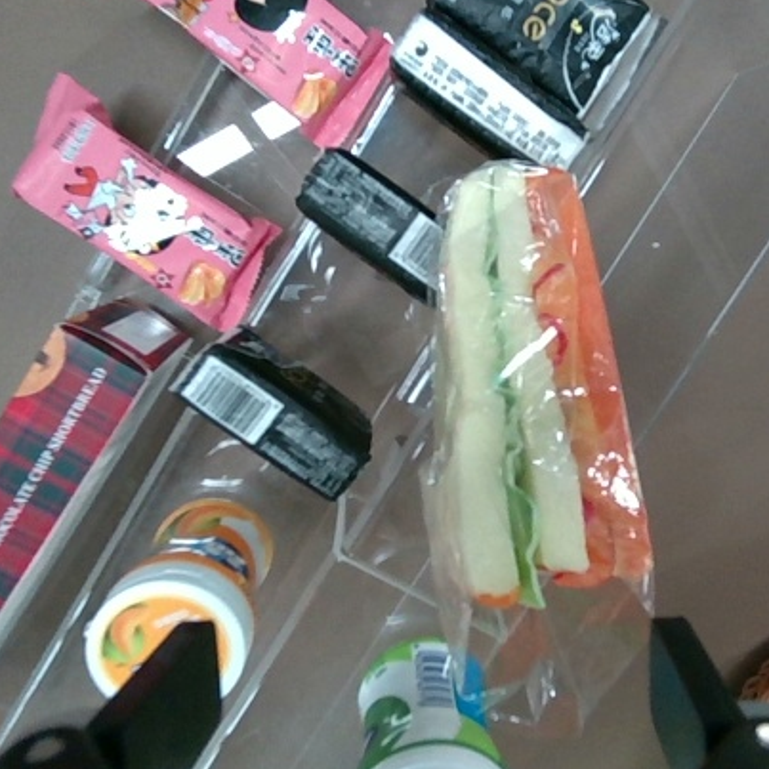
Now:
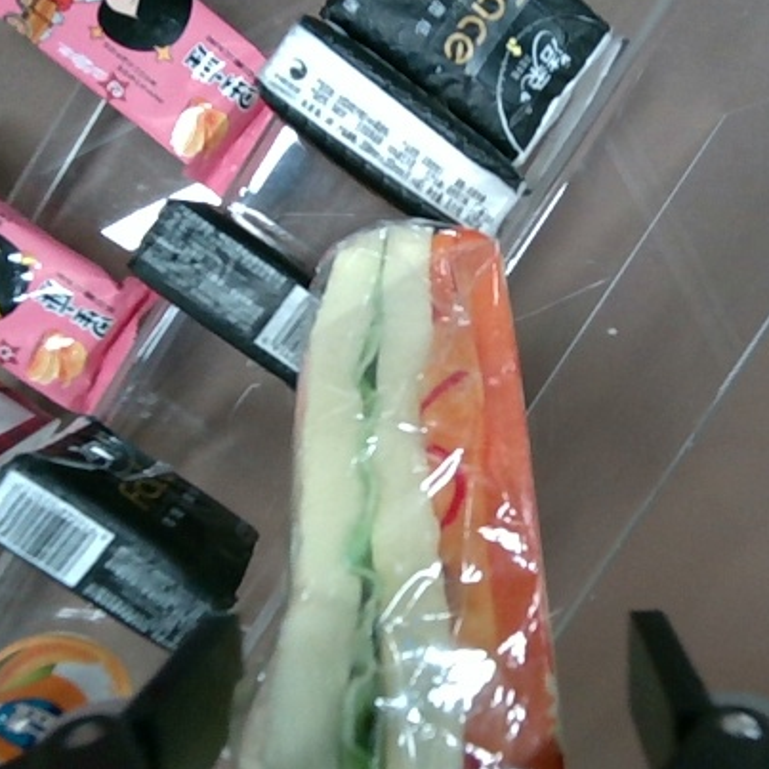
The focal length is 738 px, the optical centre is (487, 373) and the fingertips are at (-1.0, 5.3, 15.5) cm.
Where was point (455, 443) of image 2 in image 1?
[558, 311]
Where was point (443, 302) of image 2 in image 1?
[542, 217]
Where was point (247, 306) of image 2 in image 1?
[383, 229]
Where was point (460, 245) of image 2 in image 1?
[548, 178]
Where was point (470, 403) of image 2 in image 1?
[567, 285]
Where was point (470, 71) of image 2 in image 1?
[543, 46]
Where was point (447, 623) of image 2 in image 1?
[564, 423]
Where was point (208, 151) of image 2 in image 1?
[321, 112]
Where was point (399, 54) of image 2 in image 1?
[488, 33]
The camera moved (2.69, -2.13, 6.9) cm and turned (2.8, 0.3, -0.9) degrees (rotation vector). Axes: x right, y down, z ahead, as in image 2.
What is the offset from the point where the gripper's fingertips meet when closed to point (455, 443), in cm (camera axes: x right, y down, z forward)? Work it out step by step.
In image 1: (558, 311)
Lens distortion: small
Corrected for the turn = (558, 311) rotated by (-2.8, -0.3, 0.9) degrees = (555, 348)
Disparity in x = 555 - 455 = 100 px
Pixels from centre = 555 - 487 = 68 px
Depth = (focal length * move right - pixels from centre * move ahead) / disparity = (738 * 2.69 - 68 * 6.9) / 100 = (1985.22 - 469.2) / 100 = 1516.02 / 100 = 15.2 cm
Right of the camera = (x - centre x) * depth / focal length = (455 - 487) * 15.2 / 738 = -0.7 cm
Down from the camera = (y - centre y) * depth / focal length = (443 - 373) * 15.2 / 738 = 1.4 cm
From the fingertips = (right, down, depth) - fingertips = (-0.7, 1.4, 15.2) - (-1.0, 5.3, 15.5) = (0.3, -3.9, -0.3) cm
Would the fingertips close on that exact spot? no
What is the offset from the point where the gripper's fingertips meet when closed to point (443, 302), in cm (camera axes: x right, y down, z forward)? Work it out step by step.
In image 1: (542, 217)
Lens distortion: small
Corrected for the turn = (542, 217) rotated by (-2.8, -0.3, 0.9) degrees = (540, 255)
Disparity in x = 540 - 443 = 97 px
Pixels from centre = 540 - 487 = 53 px
Depth = (focal length * move right - pixels from centre * move ahead) / disparity = (738 * 2.69 - 53 * 6.9) / 97 = (1985.22 - 365.7) / 97 = 1619.52 / 97 = 16.7 cm
Right of the camera = (x - centre x) * depth / focal length = (443 - 487) * 16.7 / 738 = -1.0 cm
Down from the camera = (y - centre y) * depth / focal length = (302 - 373) * 16.7 / 738 = -1.6 cm
From the fingertips = (right, down, depth) - fingertips = (-1.0, -1.6, 16.7) - (-1.0, 5.3, 15.5) = (0.0, -6.9, 1.2) cm
Would the fingertips close on that exact spot? no
